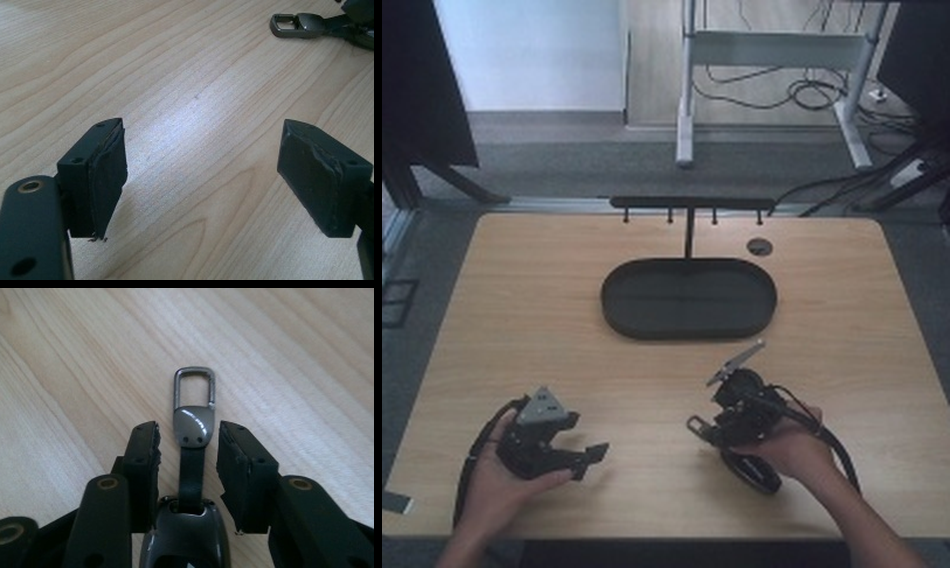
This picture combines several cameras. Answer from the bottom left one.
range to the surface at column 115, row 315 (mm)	145
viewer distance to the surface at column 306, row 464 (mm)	129
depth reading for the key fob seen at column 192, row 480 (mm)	118
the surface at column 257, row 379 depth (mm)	135
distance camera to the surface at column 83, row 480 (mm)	134
